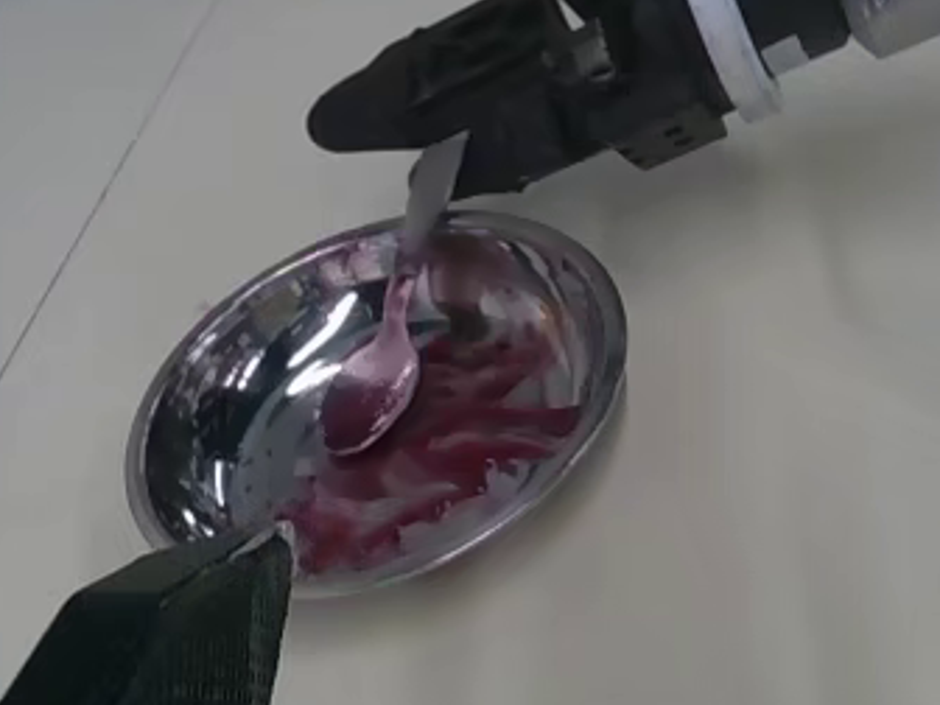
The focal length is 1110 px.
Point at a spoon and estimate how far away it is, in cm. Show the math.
Location: (376, 362)
Opposite edges: (346, 455), (469, 139)
Size in pixels = √((469 - 346)² + (455 - 139)²) = 339 px
Real size ≈ 9.4 cm
Distance = focal length × real size / size in pixels = 1110 × 9.4 / 339 = 30.8 cm
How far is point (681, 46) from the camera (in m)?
0.274
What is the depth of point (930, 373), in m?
0.285
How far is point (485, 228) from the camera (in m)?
0.317
